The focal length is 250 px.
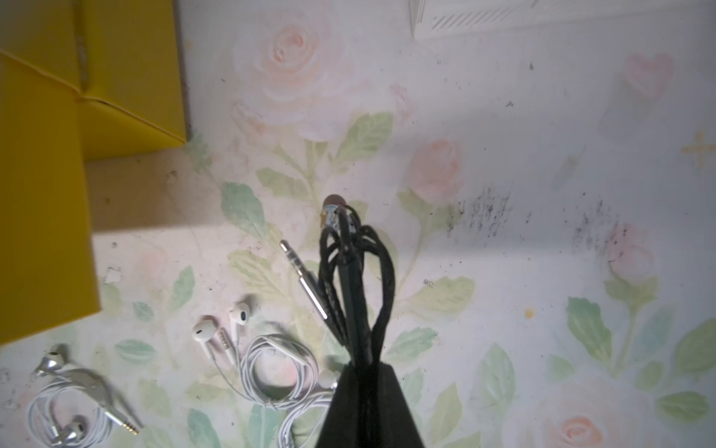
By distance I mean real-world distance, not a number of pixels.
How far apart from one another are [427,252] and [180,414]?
0.805 feet

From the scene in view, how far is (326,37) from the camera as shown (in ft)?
0.681

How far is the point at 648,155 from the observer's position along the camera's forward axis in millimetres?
196

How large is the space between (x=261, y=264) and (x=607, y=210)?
280mm

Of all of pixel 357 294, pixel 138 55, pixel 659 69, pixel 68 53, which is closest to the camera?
pixel 357 294

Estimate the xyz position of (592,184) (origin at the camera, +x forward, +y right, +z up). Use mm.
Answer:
(198, 182, 35)

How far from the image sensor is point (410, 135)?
0.204 m

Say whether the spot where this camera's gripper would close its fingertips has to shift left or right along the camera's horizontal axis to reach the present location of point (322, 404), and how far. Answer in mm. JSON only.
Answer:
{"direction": "left", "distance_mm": 32}

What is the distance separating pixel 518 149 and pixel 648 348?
0.177m

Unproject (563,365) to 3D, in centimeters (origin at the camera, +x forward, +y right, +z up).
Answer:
(19.9, 16.0, -9.9)

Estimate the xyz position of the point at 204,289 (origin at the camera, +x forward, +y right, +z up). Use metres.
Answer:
(0.212, -0.132, -0.045)

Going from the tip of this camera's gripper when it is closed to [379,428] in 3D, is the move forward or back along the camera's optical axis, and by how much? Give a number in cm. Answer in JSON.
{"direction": "back", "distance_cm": 2.8}

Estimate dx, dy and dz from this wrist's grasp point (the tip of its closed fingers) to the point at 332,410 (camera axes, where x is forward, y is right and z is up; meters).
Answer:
(-0.024, -0.009, 0.003)

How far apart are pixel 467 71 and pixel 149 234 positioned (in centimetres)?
29.4

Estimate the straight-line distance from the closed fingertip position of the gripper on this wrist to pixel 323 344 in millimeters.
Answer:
121

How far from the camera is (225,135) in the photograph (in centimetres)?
21.1

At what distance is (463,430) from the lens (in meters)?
0.202

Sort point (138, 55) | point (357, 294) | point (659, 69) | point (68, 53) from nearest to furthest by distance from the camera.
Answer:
point (357, 294) → point (68, 53) → point (138, 55) → point (659, 69)

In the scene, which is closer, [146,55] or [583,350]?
[146,55]

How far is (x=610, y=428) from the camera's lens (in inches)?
7.77

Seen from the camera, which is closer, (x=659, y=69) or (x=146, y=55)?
(x=146, y=55)

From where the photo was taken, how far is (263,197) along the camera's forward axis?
0.689 ft

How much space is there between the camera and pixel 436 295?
0.203 meters

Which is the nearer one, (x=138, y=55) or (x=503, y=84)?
(x=138, y=55)

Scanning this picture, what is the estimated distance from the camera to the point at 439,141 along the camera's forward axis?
0.203m

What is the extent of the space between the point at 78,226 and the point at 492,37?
0.298 meters

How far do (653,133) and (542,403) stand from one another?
0.711 ft
